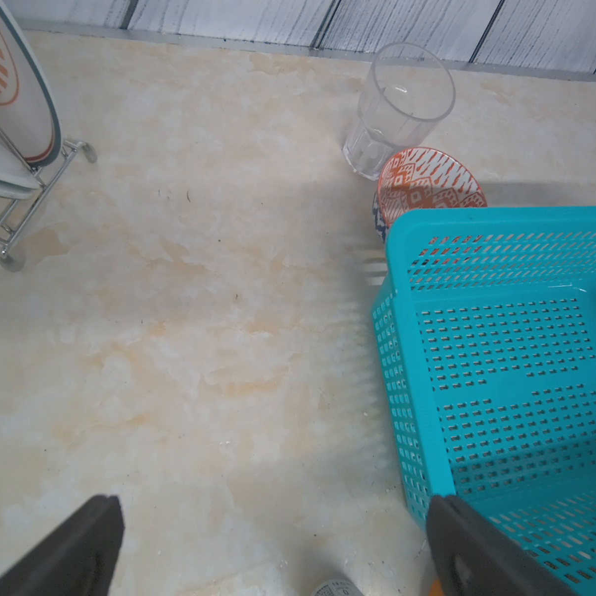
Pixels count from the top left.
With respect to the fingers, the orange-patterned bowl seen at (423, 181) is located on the right.
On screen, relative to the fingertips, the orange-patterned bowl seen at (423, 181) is higher.
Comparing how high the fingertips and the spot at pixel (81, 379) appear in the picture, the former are lower.
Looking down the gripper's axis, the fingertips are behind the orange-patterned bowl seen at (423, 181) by 29.3 centimeters.
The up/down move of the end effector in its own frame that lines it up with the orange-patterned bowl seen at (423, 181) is 4.6 centimeters up.
